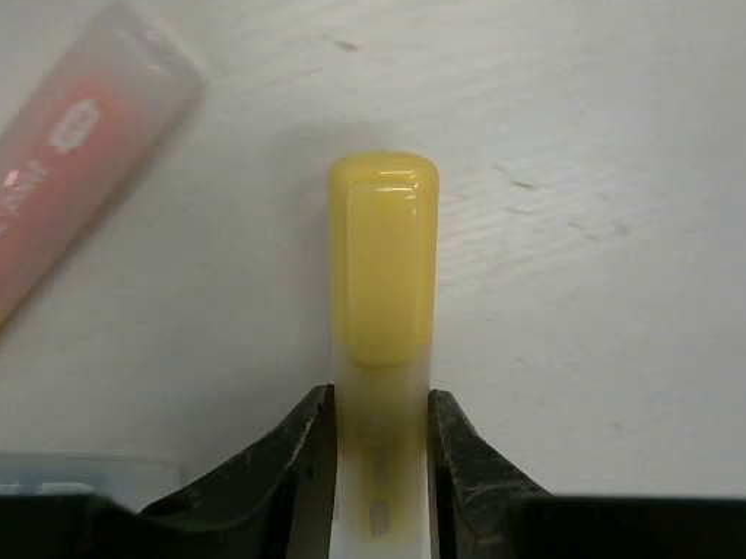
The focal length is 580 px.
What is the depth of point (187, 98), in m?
0.14
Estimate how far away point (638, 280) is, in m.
0.17
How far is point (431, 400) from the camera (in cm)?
13.3
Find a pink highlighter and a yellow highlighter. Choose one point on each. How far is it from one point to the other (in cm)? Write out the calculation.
Pink highlighter: pixel (121, 81), depth ≈ 12.9 cm
Yellow highlighter: pixel (381, 193), depth ≈ 11.5 cm
Difference in the image plane ≈ 6.6 cm
Depth difference = 12.9 - 11.5 = 1.4 cm
Total distance = √(difference in the image plane² + depth difference²) = √(6.6² + 1.4²) = 6.7 cm
